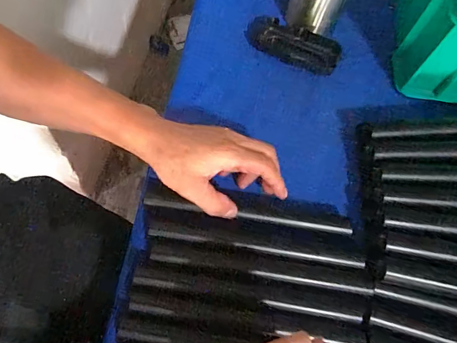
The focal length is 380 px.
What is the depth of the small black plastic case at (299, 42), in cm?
51.3
